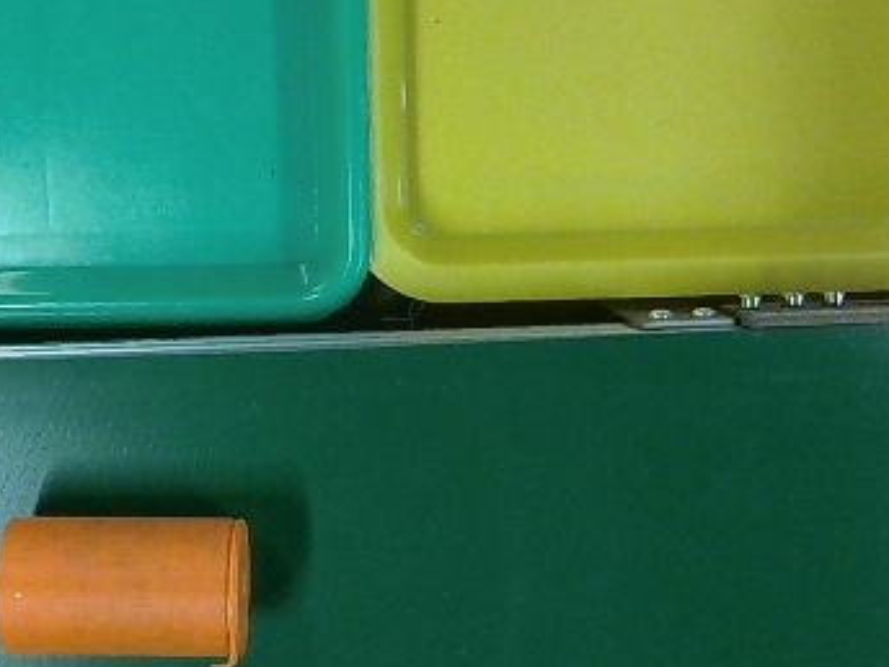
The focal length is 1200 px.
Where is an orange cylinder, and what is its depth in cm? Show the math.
Pixel: (78, 582)
Edges: (120, 518), (120, 655)
Size in pixels = 655 − 518 = 137 px
Real size ≈ 4.6 cm
Depth = focal length × real size ÷ size in pixels = 1200 × 4.6 ÷ 137 = 40.3 cm
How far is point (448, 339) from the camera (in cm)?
41.7
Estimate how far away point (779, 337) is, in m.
0.410
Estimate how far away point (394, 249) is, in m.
0.447
